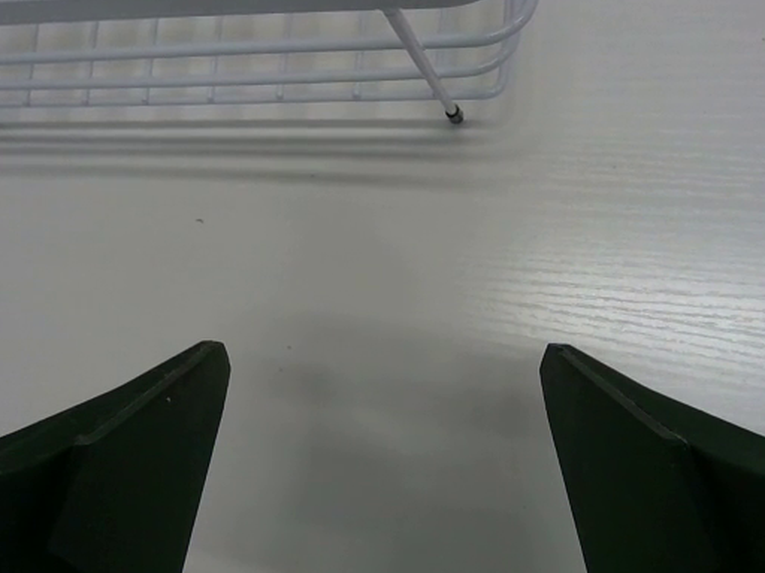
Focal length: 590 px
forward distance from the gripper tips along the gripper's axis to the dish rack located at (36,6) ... 5.3cm.
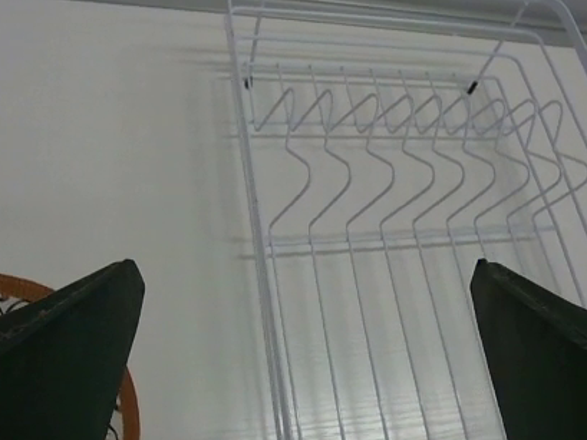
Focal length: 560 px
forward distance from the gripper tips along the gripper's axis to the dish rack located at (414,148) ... 29.7cm.
